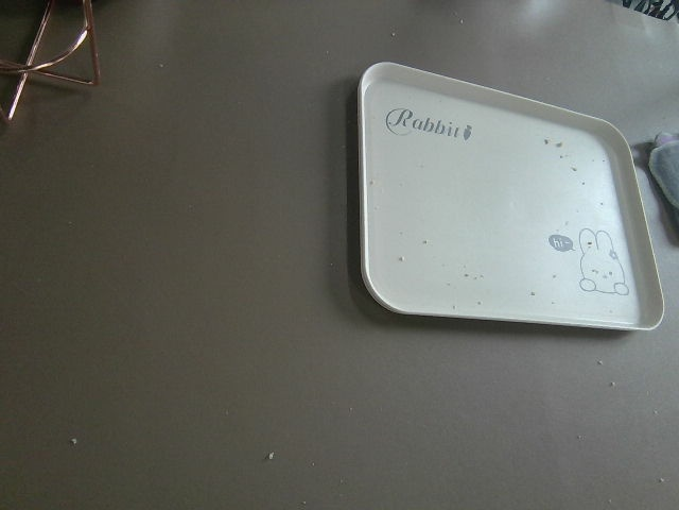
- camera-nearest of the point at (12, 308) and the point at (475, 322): the point at (12, 308)
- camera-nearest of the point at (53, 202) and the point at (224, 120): the point at (53, 202)
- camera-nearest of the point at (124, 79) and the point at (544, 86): the point at (124, 79)
